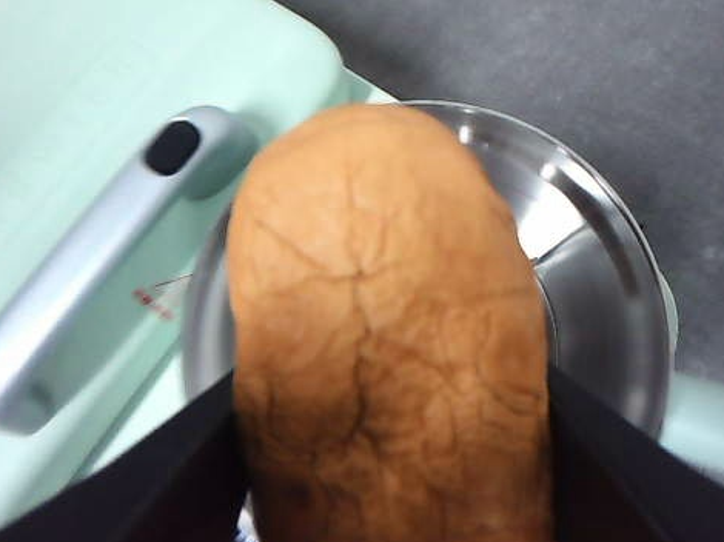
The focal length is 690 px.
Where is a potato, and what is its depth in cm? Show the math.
Location: (385, 344)
Opposite edges: (234, 354), (547, 343)
Span in pixels = √((547 - 234)² + (354 - 343)²) = 313 px
True span ≈ 4.7 cm
Distance = focal length × true span / span in pixels = 690 × 4.7 / 313 = 10.4 cm
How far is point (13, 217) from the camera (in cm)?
29.1
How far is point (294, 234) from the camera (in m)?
0.099
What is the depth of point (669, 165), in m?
0.383
